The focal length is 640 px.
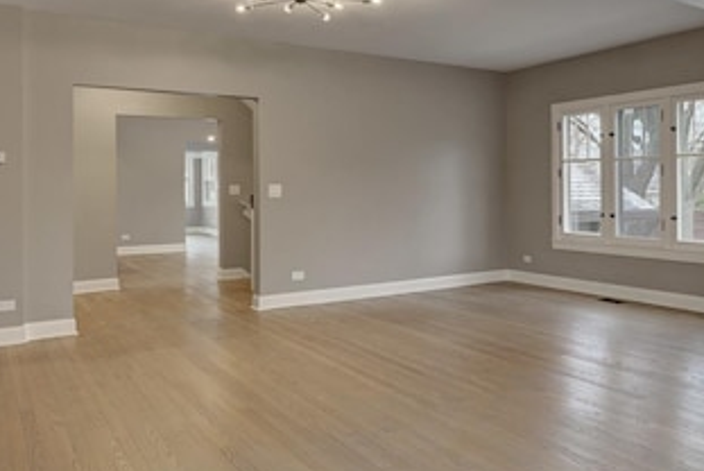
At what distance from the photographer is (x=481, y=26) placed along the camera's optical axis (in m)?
5.93

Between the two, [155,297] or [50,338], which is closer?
[50,338]

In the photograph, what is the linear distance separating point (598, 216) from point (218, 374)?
470 centimetres

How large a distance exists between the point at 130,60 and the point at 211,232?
1150 cm

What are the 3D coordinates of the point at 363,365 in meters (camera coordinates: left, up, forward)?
(-0.12, -0.94, 4.85)

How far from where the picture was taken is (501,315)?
638cm

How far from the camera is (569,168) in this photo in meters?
7.67

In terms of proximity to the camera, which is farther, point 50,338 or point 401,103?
point 401,103

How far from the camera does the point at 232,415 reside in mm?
3975

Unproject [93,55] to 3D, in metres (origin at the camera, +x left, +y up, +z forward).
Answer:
(2.29, 1.68, 6.35)

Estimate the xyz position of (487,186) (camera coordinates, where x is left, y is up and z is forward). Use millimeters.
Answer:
(-1885, 674, 8561)

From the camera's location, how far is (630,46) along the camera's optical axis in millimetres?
6625

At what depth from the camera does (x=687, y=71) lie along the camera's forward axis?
236 inches

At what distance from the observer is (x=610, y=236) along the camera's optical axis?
706 cm

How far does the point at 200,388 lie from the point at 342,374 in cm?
92

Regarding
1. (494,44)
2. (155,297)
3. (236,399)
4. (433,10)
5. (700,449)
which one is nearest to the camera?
(700,449)

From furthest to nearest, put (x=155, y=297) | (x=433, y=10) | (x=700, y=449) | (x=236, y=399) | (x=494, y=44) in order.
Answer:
1. (x=155, y=297)
2. (x=494, y=44)
3. (x=433, y=10)
4. (x=236, y=399)
5. (x=700, y=449)

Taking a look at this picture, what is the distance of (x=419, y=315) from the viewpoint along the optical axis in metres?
6.54

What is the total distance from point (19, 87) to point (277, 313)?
3.06 metres

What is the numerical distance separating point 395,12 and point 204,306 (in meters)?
3.92

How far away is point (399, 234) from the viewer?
7933 mm

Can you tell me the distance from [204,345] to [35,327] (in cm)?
156

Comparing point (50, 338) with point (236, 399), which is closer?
point (236, 399)
